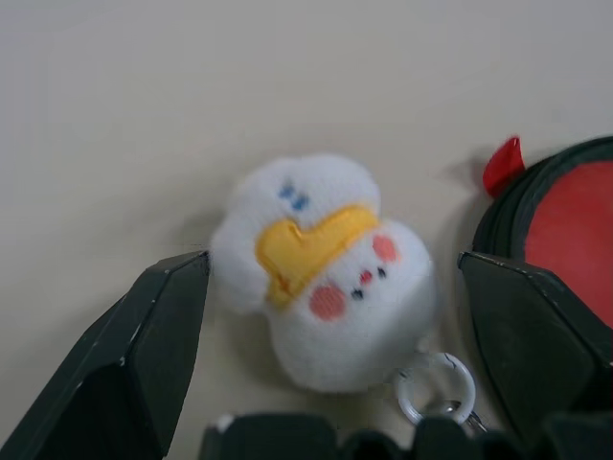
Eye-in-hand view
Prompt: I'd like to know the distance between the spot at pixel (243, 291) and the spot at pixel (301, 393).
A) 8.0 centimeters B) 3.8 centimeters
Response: B

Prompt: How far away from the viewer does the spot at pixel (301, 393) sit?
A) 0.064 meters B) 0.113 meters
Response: B

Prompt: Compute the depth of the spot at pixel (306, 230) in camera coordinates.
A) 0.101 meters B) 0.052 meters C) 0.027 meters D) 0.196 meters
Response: A

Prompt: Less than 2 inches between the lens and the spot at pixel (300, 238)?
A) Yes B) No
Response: B

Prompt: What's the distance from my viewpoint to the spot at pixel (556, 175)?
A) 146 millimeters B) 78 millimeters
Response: A

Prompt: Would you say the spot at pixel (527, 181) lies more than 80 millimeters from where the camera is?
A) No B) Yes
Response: B

